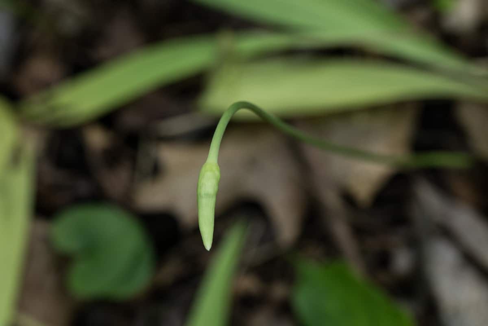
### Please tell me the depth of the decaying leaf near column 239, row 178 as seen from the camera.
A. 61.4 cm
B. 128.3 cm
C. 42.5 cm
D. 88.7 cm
C

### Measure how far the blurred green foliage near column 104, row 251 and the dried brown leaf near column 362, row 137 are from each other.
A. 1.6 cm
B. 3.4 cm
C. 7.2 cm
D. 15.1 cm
D

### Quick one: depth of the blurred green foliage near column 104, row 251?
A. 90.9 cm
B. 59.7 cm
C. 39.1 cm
C

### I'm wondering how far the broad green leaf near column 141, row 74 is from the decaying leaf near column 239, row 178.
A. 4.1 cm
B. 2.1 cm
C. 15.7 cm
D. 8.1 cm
D

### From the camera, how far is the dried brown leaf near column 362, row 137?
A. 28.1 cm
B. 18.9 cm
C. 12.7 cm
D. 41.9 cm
D

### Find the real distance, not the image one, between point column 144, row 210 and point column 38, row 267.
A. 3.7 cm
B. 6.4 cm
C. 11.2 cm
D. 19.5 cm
B

